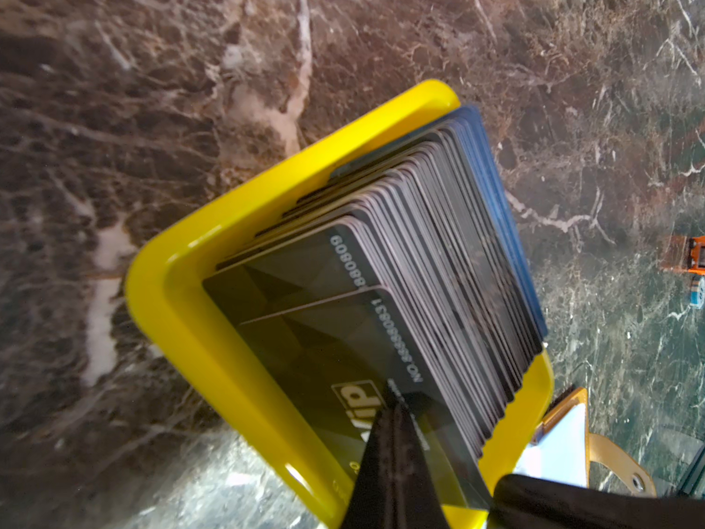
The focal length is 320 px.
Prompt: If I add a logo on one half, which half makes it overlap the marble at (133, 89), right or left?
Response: left

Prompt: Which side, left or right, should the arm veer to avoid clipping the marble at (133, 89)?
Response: right

